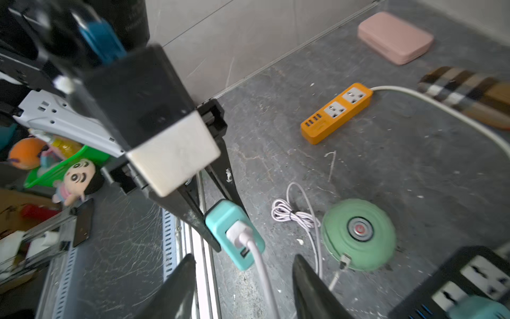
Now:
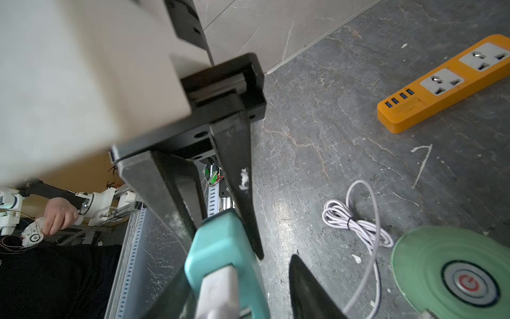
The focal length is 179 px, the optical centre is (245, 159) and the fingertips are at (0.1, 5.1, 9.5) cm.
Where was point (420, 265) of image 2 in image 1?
[336, 227]
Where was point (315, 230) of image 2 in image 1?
[268, 226]
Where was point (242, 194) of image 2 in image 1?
[229, 185]
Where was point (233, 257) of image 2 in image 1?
[238, 216]
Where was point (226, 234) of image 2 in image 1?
[230, 206]
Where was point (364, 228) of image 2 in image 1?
[301, 217]
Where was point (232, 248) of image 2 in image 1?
[236, 211]
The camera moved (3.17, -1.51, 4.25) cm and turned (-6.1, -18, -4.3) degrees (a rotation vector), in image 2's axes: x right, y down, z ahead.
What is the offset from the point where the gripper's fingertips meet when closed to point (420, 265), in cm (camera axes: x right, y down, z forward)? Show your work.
Same point in image 1: (336, 227)
Lens distortion: small
With the camera's turn undone = (336, 227) rotated by (6.1, 18, 4.3) degrees = (411, 230)
Parallax in y = 230 - 265 = -35 px
Pixels from centre = 230 - 159 = 71 px
Depth = (focal length * move down - pixels from centre * move ahead) / parallax = (179 * (-1.51) - 71 * 4.25) / (-35) = (-270.29 - 301.75) / (-35) = -572.04 / (-35) = 16.3 cm
Right of the camera ≈ 16.0 cm
Down from the camera ≈ 9.0 cm
Offset = (right, down, depth) - fingertips = (16.0, 9.0, 16.3) - (0.1, 5.1, 9.5) = (15.9, 3.9, 6.8) cm
Between the fingers? no
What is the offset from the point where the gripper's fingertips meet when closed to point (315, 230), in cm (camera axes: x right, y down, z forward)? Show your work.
Same point in image 1: (268, 226)
Lens distortion: small
With the camera's turn undone = (268, 226) rotated by (6.1, 18, 4.3) degrees = (323, 214)
Parallax in y = 214 - 230 = -16 px
Pixels from centre = 214 - 159 = 55 px
Depth = (focal length * move down - pixels from centre * move ahead) / parallax = (179 * (-1.51) - 55 * 4.25) / (-16) = (-270.29 - 233.75) / (-16) = -504.04 / (-16) = 31.5 cm
Right of the camera ≈ 12.3 cm
Down from the camera ≈ 11.6 cm
Offset = (right, down, depth) - fingertips = (12.3, 11.6, 31.5) - (0.1, 5.1, 9.5) = (12.2, 6.5, 22.0) cm
Between the fingers? no
